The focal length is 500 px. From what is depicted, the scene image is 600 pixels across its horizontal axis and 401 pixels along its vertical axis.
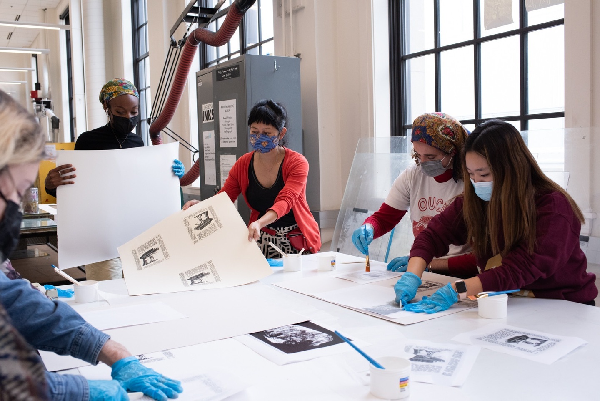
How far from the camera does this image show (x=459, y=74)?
9.88 feet

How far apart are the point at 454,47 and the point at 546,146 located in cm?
103

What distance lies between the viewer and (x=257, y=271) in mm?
1899

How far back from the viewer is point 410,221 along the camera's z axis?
109 inches

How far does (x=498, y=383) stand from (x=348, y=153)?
268 cm

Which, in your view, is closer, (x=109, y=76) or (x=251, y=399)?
(x=251, y=399)

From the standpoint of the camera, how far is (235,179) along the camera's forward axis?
2.63 metres

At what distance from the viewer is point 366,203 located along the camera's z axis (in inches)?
122

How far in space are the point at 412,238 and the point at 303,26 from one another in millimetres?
1823

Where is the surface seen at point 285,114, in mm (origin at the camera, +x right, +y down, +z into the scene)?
(-73, -432, 2523)

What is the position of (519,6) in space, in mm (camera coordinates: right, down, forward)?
(1145, -1011, 2602)

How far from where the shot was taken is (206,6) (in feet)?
18.2

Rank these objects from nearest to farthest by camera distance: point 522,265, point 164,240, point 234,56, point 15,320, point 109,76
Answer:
point 15,320 < point 522,265 < point 164,240 < point 234,56 < point 109,76

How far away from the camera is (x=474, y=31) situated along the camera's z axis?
2.88 m

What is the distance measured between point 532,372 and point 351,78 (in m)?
2.74

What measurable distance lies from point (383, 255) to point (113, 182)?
5.15ft

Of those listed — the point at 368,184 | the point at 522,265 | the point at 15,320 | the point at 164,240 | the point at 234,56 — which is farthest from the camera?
the point at 234,56

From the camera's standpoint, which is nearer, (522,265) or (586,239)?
(522,265)

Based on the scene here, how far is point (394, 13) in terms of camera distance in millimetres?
3318

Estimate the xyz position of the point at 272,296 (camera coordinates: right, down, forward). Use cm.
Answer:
(-9, 32, 169)

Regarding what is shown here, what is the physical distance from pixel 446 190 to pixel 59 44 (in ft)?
33.8

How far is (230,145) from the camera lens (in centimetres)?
375

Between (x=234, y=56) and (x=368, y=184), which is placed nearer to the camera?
(x=368, y=184)
